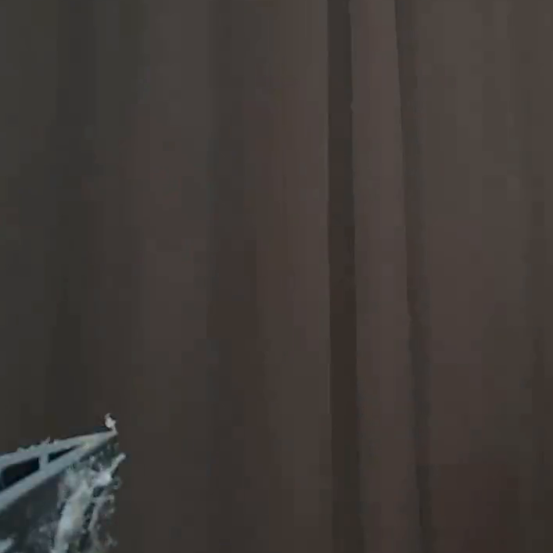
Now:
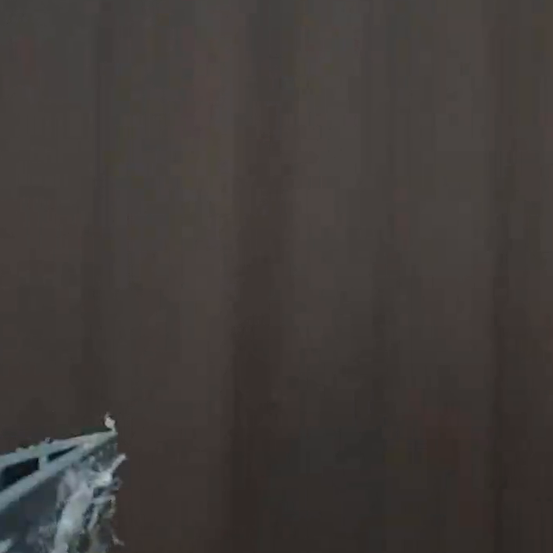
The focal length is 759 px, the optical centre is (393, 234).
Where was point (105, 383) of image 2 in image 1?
out of view
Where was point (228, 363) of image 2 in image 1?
out of view
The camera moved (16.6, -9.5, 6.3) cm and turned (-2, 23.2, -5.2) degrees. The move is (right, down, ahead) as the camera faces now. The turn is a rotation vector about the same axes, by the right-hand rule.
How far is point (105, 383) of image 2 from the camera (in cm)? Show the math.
In image 1: out of view, so can't triangulate
Estimated depth ≈ 97.9 cm
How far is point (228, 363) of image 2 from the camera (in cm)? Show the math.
In image 1: out of view, so can't triangulate
Estimated depth ≈ 106.2 cm
